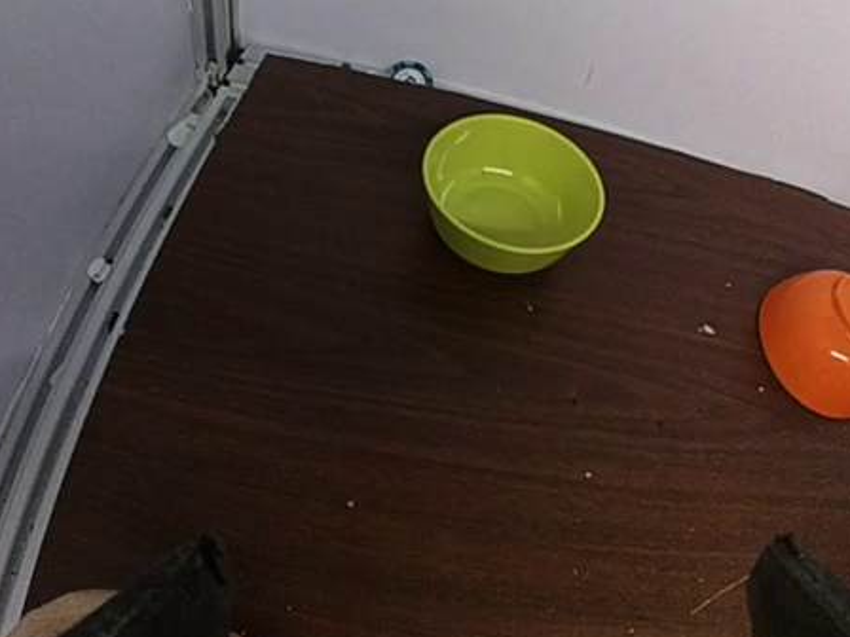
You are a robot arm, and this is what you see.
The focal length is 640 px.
**Question:** Pick the green bowl at (x=515, y=188) as your reference: is the orange bowl at (x=828, y=325) to the left or to the right in the frame?
(A) left
(B) right
**Answer:** B

**Question:** The green bowl at (x=515, y=188) remains still. In the picture, must the orange bowl at (x=828, y=325) travel down or up to get to it?
(A) down
(B) up
**Answer:** B

